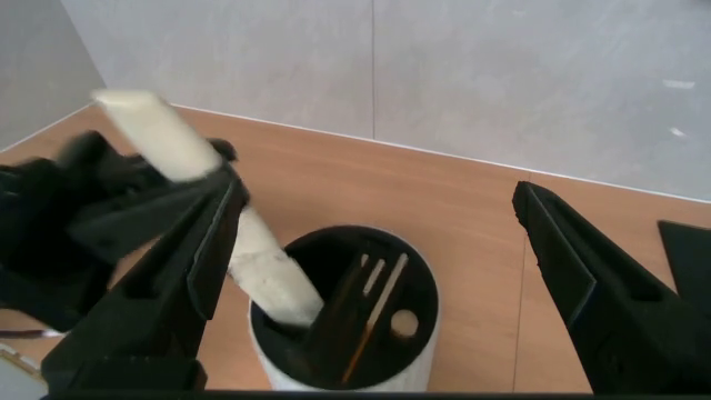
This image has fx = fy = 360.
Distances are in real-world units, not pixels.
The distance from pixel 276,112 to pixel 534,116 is 535 mm.
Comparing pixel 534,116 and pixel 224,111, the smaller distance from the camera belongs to pixel 534,116.
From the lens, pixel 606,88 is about 540 mm away.
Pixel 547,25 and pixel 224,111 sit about 707 mm from each other.
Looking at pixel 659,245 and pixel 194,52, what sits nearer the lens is pixel 659,245.
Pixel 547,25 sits 517 mm from the camera.
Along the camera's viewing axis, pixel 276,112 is 828 mm out.
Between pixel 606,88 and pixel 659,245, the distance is 259 mm.
